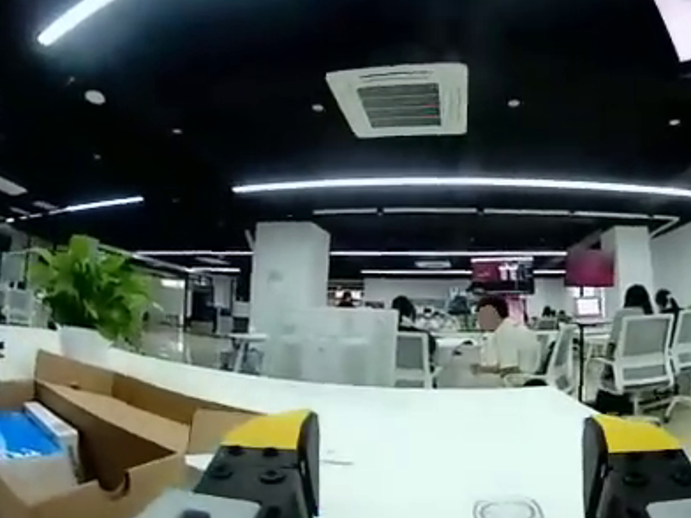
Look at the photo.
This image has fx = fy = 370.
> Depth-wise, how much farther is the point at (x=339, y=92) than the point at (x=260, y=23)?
Roughly 0.45 m
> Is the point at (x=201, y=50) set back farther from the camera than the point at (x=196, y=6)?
Yes
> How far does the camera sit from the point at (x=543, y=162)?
Roughly 3.17 m
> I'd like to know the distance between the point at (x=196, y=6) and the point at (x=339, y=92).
Roughly 1.21 m
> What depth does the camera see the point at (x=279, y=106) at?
Roughly 2.83 m
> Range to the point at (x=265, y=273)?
Roughly 5.30 m
